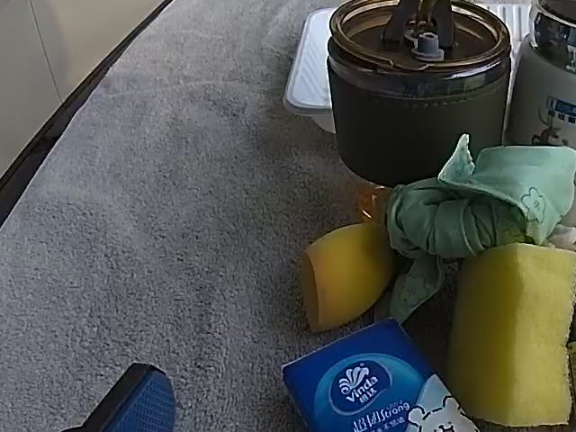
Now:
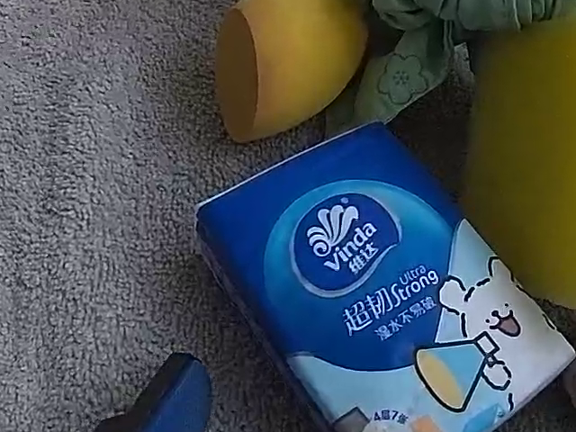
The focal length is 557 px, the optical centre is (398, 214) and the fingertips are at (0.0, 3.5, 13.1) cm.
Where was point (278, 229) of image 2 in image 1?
[323, 380]
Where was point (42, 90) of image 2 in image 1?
[193, 292]
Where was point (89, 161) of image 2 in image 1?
[224, 339]
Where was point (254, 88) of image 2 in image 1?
[316, 302]
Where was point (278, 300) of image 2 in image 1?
[319, 417]
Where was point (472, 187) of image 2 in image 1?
[452, 353]
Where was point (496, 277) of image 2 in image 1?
[446, 407]
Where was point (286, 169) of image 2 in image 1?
[332, 347]
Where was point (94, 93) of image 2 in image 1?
[227, 297]
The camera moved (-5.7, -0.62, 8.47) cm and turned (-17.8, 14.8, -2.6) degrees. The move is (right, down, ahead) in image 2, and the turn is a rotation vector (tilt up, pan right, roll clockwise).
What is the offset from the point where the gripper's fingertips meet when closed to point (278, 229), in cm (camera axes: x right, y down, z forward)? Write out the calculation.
Same point in image 1: (323, 380)
Lens distortion: small
Corrected for the turn = (323, 380) rotated by (17.8, -14.8, 2.6) degrees = (169, 200)
Disparity in x = 169 - 278 = -109 px
Pixels from centre = 169 - 398 = -229 px
Depth = (focal length * move right - pixels from centre * move ahead) / disparity = (557 * (-5.7) - (-229) * 8.47) / (-109) = (-3174.9 - (-1939.63)) / (-109) = -1235.27 / (-109) = 11.3 cm
Right of the camera = (x - centre x) * depth / focal length = (278 - 398) * 11.3 / 557 = -2.4 cm
Down from the camera = (y - centre y) * depth / focal length = (229 - 214) * 11.3 / 557 = 0.3 cm
Offset = (right, down, depth) - fingertips = (-2.4, 0.3, 11.3) - (0.0, 3.5, 13.1) = (-2.4, -3.2, -1.8) cm
Would closing now pinch that exact spot? no
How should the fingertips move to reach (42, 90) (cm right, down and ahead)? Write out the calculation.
Same point in image 1: (193, 292)
Lens distortion: too large to triangulate
Estimated depth ~ 14.9 cm
Right of the camera ~ -11.4 cm
Down from the camera ~ -4.0 cm
Offset = (right, down, depth) - fingertips = (-11.4, -4.0, 14.9) - (0.0, 3.5, 13.1) = (-11.4, -7.5, 1.8) cm
Would closing now pinch that exact spot? no
